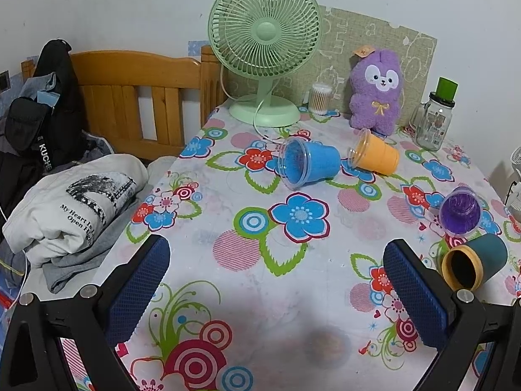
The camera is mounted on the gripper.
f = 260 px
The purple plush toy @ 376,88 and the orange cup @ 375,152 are 23.1 cm apart.
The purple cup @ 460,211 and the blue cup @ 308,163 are 30.3 cm apart.
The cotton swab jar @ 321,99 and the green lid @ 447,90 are 33.1 cm apart.
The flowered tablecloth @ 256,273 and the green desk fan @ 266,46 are 37.6 cm apart.
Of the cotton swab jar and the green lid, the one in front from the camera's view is the green lid.
